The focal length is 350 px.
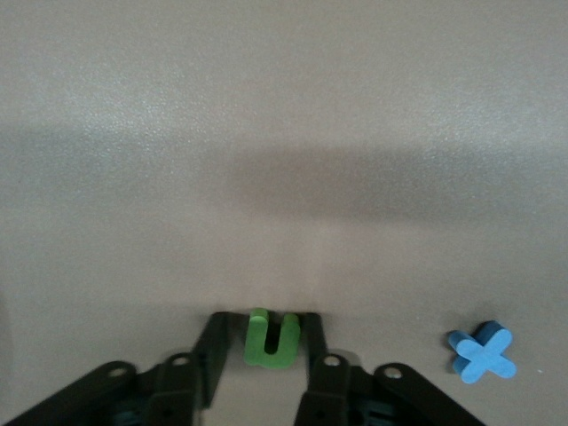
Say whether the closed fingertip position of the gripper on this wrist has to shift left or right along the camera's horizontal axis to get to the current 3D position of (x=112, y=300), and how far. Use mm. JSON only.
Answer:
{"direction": "left", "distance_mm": 68}

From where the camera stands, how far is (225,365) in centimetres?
16.0

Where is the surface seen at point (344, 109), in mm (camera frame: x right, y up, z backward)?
(23, 43, -137)

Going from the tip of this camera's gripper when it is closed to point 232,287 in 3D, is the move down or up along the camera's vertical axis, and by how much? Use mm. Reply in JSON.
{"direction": "up", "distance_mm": 31}

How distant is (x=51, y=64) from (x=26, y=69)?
0.035 ft

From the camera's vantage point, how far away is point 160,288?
0.153 metres

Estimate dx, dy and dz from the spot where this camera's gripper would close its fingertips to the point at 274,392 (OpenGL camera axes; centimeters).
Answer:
(0.5, -2.1, 0.2)

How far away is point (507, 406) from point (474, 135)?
0.426ft

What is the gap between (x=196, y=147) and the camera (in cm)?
14.1

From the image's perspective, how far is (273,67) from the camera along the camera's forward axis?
135 millimetres

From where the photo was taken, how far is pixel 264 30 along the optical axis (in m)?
0.132

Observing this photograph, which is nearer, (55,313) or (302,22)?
(302,22)

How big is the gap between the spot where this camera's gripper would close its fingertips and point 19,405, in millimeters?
122

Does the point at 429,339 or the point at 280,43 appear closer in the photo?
the point at 280,43

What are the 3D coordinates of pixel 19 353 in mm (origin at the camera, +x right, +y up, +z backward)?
(-125, -64, -160)

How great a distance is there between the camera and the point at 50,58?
0.135 m

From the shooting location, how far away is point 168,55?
0.440ft

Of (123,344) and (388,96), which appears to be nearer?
(388,96)

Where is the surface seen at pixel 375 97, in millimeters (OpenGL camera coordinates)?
(35, 48, -136)

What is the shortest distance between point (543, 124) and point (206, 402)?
0.170 metres

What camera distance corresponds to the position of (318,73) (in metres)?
0.135

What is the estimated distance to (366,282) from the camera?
0.152 m

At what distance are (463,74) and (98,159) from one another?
0.152 meters

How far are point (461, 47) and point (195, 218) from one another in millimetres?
127

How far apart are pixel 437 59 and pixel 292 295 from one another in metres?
0.113
